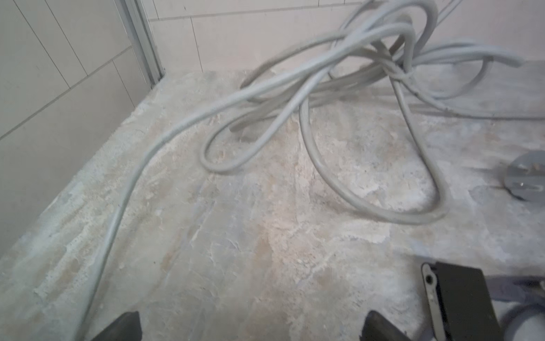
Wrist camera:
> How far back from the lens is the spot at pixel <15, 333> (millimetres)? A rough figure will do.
That's 133 mm.
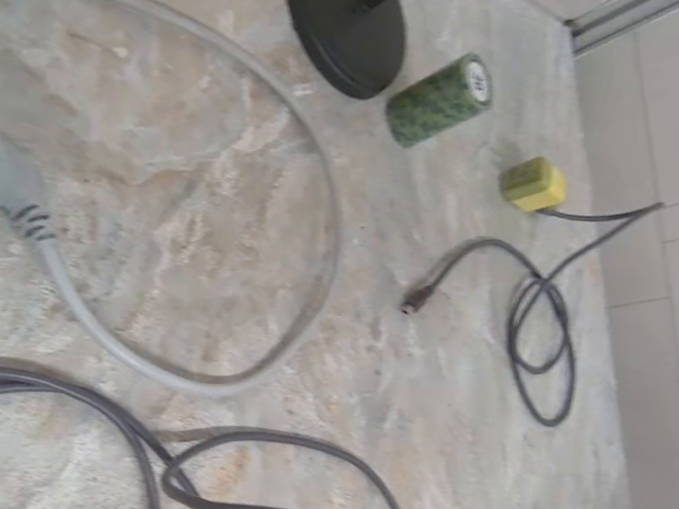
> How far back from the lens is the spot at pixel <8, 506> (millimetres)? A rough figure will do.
That's 236 mm.
